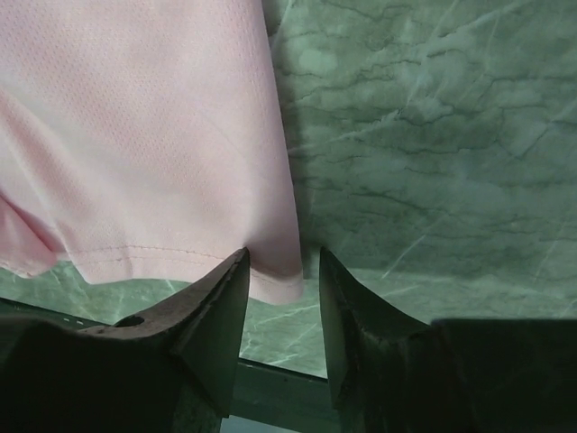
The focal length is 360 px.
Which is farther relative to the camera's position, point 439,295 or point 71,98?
point 439,295

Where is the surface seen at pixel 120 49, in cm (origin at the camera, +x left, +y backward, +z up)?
(5.0, -10.1, 4.7)

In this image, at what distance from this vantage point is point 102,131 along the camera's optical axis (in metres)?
0.12

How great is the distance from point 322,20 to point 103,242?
134 millimetres

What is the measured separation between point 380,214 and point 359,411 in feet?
0.24

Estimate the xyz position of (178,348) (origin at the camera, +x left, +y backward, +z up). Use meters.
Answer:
(0.021, -0.064, -0.024)

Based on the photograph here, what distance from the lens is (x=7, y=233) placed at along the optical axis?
166 millimetres

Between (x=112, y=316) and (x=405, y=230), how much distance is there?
21.0 cm

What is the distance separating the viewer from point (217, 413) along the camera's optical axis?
0.09 m

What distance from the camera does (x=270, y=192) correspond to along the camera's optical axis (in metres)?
0.12

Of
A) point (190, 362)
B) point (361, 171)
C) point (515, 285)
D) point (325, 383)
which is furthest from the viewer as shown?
point (325, 383)

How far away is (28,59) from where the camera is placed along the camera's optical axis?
0.10 m

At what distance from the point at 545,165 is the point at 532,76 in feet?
0.09

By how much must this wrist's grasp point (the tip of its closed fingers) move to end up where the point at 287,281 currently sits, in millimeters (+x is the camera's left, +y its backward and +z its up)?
(-2, -4, -11)

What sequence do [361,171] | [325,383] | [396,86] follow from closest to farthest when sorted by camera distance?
[396,86], [361,171], [325,383]

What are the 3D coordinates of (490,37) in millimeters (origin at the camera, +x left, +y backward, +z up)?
(-46, -83, 42)

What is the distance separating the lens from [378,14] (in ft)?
0.28

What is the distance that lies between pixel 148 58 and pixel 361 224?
0.09 meters

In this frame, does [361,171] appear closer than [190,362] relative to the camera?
No

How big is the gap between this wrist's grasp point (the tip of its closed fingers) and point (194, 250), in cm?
4.1

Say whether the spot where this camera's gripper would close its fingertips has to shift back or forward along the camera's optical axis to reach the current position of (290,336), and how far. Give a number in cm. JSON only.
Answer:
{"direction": "forward", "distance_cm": 5.6}

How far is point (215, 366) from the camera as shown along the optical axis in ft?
0.30

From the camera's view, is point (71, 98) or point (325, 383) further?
point (325, 383)

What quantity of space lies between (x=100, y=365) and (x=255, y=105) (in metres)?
0.08

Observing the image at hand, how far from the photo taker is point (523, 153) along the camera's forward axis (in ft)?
0.33

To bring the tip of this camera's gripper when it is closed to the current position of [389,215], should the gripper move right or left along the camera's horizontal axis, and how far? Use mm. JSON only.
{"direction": "right", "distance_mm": 39}

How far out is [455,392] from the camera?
31mm
